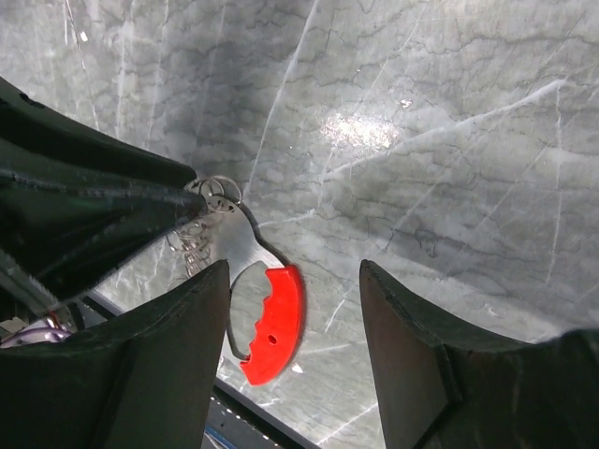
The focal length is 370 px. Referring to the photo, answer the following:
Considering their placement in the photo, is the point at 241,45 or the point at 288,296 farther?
the point at 288,296

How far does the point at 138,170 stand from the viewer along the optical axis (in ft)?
0.58

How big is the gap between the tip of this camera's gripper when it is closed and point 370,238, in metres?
0.04

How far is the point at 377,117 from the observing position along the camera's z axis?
0.458ft

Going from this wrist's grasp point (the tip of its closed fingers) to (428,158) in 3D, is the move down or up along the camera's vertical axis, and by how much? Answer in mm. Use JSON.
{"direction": "up", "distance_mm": 42}

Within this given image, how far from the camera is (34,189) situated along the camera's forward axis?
0.448 feet

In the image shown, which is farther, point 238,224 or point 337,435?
point 337,435

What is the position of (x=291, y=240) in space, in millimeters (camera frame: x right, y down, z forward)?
(-8, 10, 194)

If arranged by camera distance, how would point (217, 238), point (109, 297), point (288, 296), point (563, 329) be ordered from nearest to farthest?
point (563, 329)
point (288, 296)
point (217, 238)
point (109, 297)

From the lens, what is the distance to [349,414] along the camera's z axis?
0.23 meters

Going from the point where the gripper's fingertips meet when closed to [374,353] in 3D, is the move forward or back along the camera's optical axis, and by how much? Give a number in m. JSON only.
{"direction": "back", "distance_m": 0.032}

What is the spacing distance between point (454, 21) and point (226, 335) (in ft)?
0.78

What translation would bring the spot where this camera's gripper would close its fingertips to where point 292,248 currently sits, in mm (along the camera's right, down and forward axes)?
(-2, -5, 47)

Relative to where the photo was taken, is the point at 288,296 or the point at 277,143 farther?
the point at 288,296

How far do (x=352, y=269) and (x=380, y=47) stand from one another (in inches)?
3.87

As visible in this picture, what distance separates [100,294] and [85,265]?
26.5cm

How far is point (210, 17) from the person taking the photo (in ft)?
0.53

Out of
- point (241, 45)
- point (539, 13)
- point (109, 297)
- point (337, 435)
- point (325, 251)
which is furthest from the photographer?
point (109, 297)

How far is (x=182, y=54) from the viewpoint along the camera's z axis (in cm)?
18.1

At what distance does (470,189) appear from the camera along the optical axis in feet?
0.43

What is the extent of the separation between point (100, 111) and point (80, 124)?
89 millimetres

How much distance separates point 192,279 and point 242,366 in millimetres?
164

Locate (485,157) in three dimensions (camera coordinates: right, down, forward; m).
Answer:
(0.061, -0.022, 0.125)

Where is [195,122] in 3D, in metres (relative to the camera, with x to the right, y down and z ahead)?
(-0.059, -0.054, 0.196)

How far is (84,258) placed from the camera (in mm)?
168

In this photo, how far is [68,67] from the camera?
241mm

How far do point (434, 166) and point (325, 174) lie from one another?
0.05m
